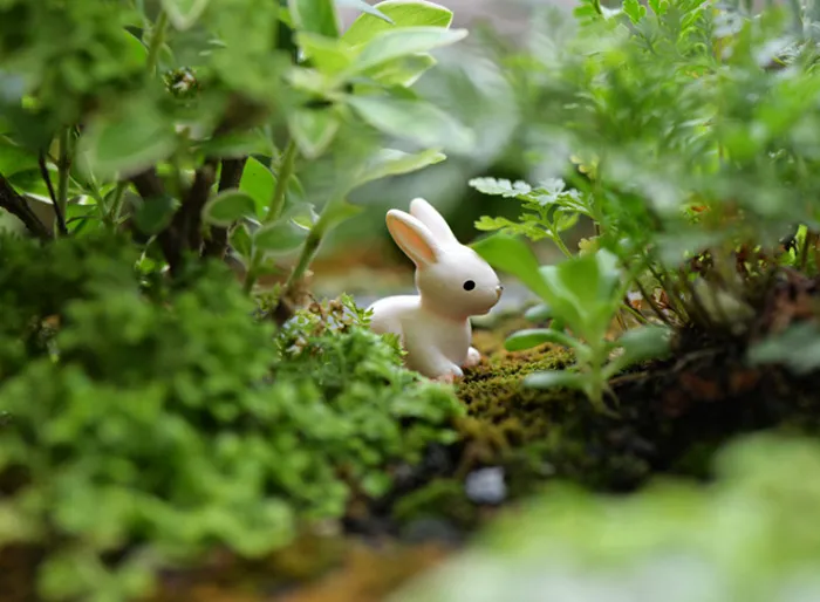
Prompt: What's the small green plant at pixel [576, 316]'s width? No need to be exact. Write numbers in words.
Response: thirty-one millimetres

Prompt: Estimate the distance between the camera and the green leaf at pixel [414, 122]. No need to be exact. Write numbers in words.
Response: one hundred eighty-one millimetres

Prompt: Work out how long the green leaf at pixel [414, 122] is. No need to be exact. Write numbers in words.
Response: twenty-one millimetres

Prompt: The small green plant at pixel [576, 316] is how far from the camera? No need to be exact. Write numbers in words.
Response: one hundred ninety-five millimetres

